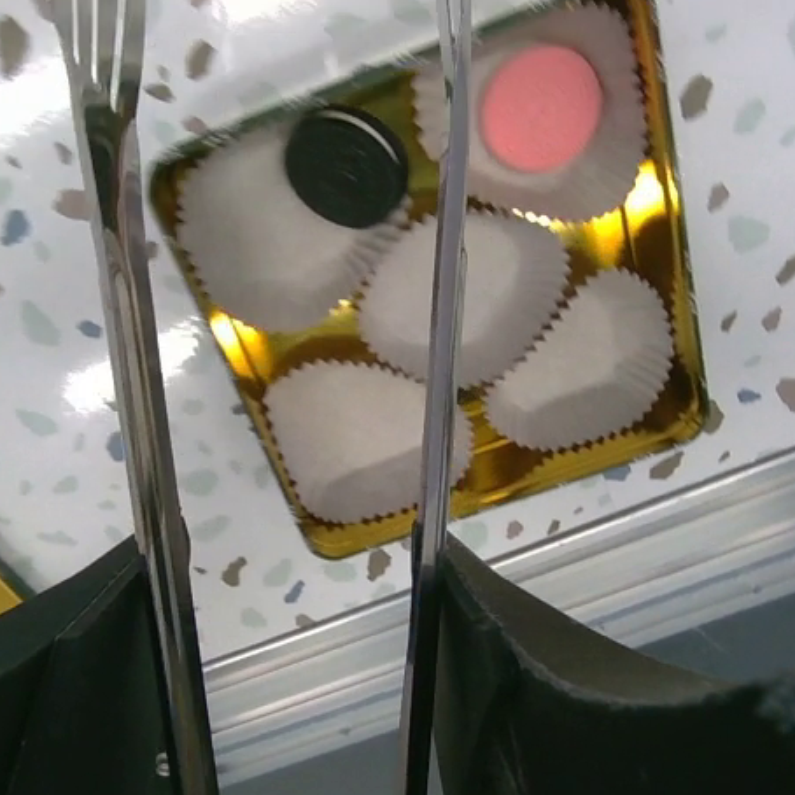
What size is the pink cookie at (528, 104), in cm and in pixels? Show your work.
Actual size ≈ 4.5 cm
Opposite edges: (484, 92), (598, 125)
Size in pixels = sqrt((598 - 484)^2 + (125 - 92)^2) = 119 px
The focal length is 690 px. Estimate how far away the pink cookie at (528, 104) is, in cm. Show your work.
Depth = focal length * actual size / size in pixels = 690 * 4.5 / 119 = 26.1 cm
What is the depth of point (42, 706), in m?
0.07
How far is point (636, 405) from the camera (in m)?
0.29
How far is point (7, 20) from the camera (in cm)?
24.2
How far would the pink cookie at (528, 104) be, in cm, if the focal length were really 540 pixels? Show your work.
Depth = focal length * actual size / size in pixels = 540 * 4.5 / 119 = 20.4 cm
